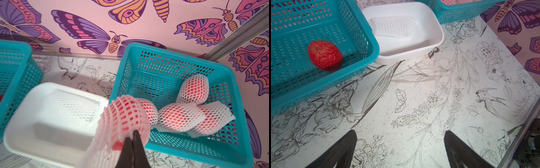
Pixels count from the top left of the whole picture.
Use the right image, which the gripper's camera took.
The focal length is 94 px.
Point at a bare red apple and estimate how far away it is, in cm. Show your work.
Position in the image: (325, 56)
Edge pixels: (318, 68), (331, 43)
Apparent size = sqrt((331 - 318)**2 + (68 - 43)**2) = 28 px
True size ~ 6.4 cm
Depth = focal length * true size / apparent size = 94 * 6.4 / 28 = 21.5 cm
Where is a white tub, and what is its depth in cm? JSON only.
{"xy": [438, 43], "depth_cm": 28.3}
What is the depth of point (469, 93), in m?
0.337
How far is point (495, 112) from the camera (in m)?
0.335
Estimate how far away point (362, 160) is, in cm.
22.3
